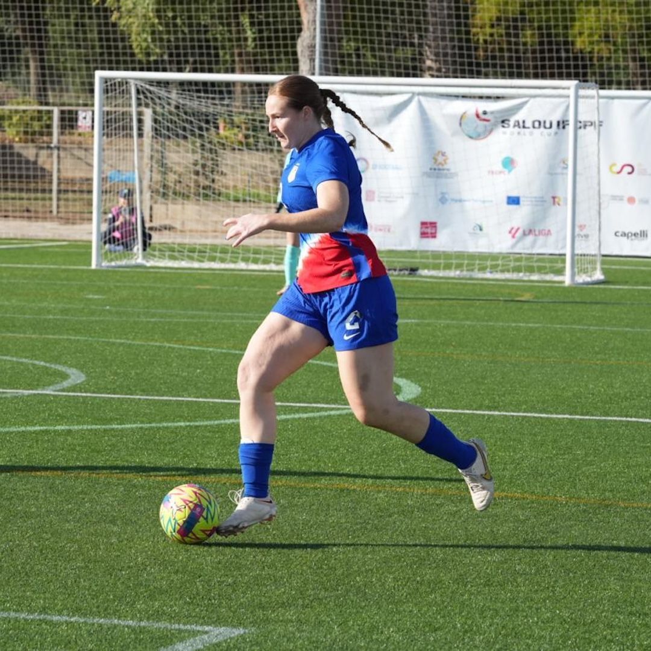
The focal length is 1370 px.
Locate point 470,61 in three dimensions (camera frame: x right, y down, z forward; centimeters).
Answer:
(349, -634, 3284)

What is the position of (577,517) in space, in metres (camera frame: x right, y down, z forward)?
(1.13, 0.86, 6.12)

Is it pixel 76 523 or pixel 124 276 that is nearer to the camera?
pixel 76 523

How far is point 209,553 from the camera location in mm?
5469

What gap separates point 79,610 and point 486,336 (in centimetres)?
917

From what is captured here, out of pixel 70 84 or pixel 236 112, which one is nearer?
pixel 236 112

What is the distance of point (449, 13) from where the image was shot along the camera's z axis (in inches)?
1109

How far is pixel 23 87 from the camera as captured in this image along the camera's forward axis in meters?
56.7

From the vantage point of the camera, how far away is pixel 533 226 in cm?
2138

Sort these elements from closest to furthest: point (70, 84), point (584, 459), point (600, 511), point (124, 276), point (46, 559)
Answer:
point (46, 559)
point (600, 511)
point (584, 459)
point (124, 276)
point (70, 84)

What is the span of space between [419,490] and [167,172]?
62.2 ft

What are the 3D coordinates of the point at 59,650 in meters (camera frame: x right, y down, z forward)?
(-0.81, 0.98, 4.13)

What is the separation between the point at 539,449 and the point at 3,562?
354cm

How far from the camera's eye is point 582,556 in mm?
5434

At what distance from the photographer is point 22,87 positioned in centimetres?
5653

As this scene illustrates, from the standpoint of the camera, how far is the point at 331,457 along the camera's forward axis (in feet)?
24.2

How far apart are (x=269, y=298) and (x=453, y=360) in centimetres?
555

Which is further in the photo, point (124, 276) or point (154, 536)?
point (124, 276)

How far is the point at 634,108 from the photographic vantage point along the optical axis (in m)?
24.3

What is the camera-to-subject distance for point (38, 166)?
38.8 metres

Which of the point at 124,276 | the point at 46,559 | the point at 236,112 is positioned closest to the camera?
the point at 46,559

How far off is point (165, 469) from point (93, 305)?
8.85 metres

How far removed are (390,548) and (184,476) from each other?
165 centimetres
